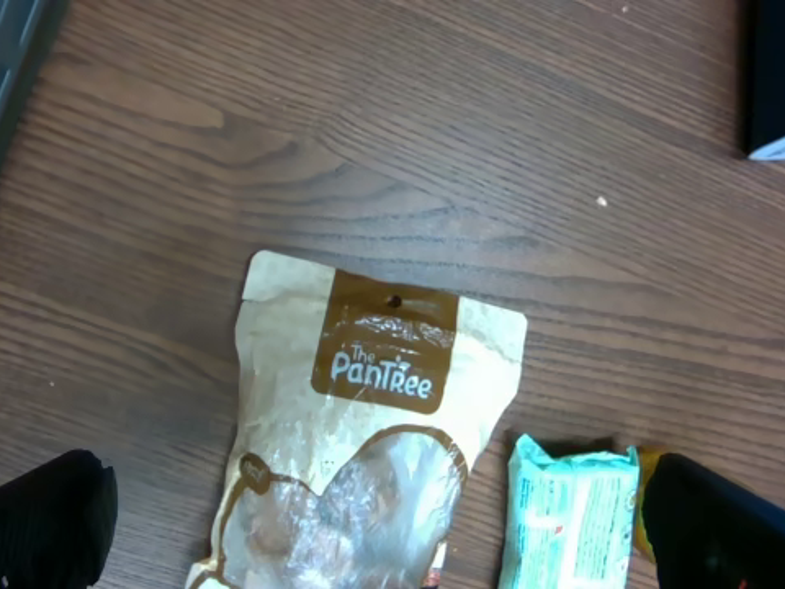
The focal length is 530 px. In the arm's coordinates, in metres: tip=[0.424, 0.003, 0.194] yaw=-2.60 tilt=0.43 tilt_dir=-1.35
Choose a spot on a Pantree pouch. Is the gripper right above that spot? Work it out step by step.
Pantree pouch: pixel (381, 362)
Going straight down, the gripper lands at: (311, 346)
Gap right in the image ≈ 0.036 m
Gap up in the image ≈ -0.009 m
Image right, in the arm's axes = (cos(yaw), sin(yaw)) = (cos(-2.60), sin(-2.60)) = (-0.857, -0.516)
Image up, in the arm's axes = (-sin(yaw), cos(yaw)) = (0.516, -0.857)
Move = gap right × image right + gap up × image up = 0.036 × (-0.857, -0.516) + (-0.009) × (0.516, -0.857) = (-0.035, -0.011) m
Goal = tip + move = (0.424, 0.003) + (-0.035, -0.011) = (0.389, -0.008) m
Length of the move = √((-0.035)² + (-0.011)²) = 0.037 m
Lined up (within 0.02 m)? 0.037 ≥ 0.02, so no
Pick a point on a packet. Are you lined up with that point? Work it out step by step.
Packet: pixel (574, 493)
Going straight down, the gripper lands at: (311, 346)
Gap right in the image ≈ 0.144 m
Gap up in the image ≈ -0.083 m
Image right, in the arm's axes = (cos(yaw), sin(yaw)) = (cos(-2.60), sin(-2.60)) = (-0.857, -0.516)
Image up, in the arm's axes = (-sin(yaw), cos(yaw)) = (0.516, -0.857)
Move = gap right × image right + gap up × image up = 0.144 × (-0.857, -0.516) + (-0.083) × (0.516, -0.857) = (-0.166, -0.003) m
Goal = tip + move = (0.424, 0.003) + (-0.166, -0.003) = (0.258, 0.000) m
Length of the move = √((-0.166)² + (-0.003)²) = 0.166 m
Lined up (within 0.02 m)? 0.166 ≥ 0.02, so no
